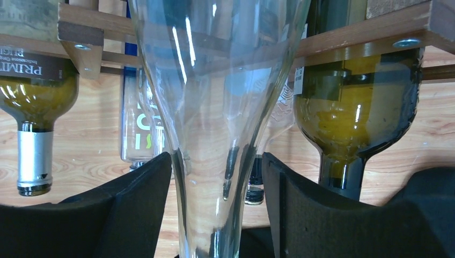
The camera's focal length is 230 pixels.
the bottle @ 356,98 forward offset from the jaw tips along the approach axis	19 millimetres
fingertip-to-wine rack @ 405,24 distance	112 millimetres
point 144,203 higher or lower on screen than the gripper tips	Lower
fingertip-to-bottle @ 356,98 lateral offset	Right by 83 millimetres
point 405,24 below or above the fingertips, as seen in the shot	Above
